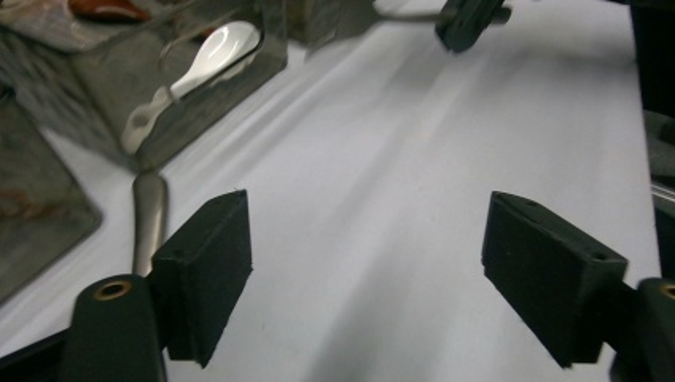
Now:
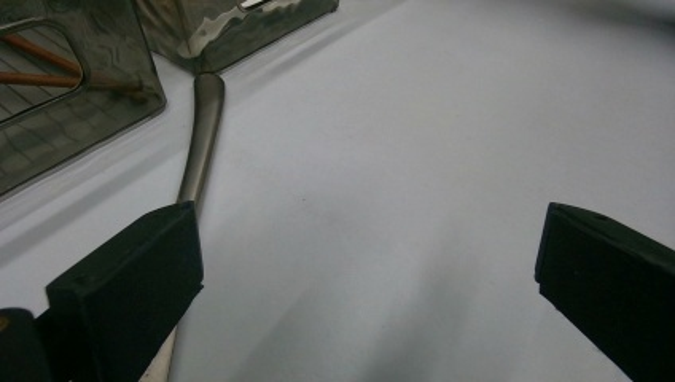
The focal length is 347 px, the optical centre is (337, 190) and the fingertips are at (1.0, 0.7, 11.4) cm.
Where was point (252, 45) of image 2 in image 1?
[195, 127]
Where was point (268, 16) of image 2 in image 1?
[211, 91]
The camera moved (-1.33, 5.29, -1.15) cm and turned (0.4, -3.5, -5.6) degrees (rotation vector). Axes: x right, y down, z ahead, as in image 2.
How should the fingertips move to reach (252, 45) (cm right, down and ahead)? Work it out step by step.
Same point in image 1: (195, 127)
Lens distortion: small
Without the rotation = (195, 127) rotated by (-0.4, 3.5, 5.6) degrees = (226, 119)
Parallax in y = 119 − 45 = 74 px
Pixels from centre = 119 − 190 = -71 px
Depth = (focal length × move down − pixels from centre × move ahead) / parallax = (347 × 5.29 − (-71) × (-1.15)) / 74 = (1835.63 − 81.65) / 74 = 1753.98 / 74 = 23.7 cm
Right of the camera ≈ -5.9 cm
Down from the camera ≈ -10.1 cm
From the fingertips = (right, down, depth) − fingertips = (-5.9, -10.1, 23.7) − (1.0, 0.7, 11.4) = (-6.9, -10.8, 12.3) cm
Is that point where the fingertips would close? no
